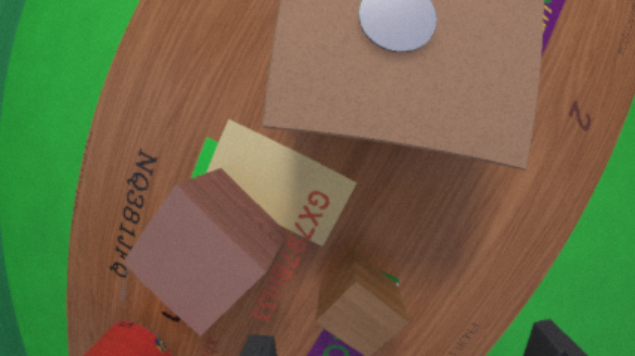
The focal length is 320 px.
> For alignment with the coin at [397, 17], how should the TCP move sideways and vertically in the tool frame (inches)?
0.2 inches to the left and 4.3 inches up in the tool frame.
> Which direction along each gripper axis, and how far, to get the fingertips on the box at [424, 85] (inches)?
You'd move 0.1 inches to the right, 3.4 inches up and 0.8 inches forward.
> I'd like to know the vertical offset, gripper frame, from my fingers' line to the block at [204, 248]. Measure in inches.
Just 0.9 inches up.
